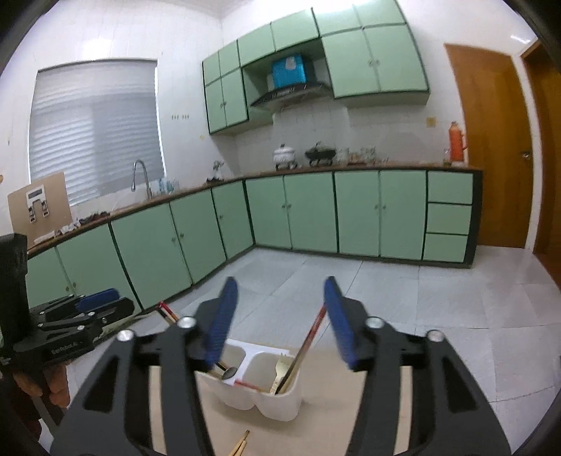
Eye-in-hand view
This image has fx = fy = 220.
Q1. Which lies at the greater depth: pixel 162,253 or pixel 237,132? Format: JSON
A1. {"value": "pixel 237,132"}

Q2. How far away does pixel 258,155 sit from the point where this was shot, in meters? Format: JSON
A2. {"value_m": 2.49}

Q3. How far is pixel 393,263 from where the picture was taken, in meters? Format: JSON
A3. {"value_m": 1.55}

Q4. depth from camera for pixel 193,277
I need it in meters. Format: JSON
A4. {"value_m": 1.59}

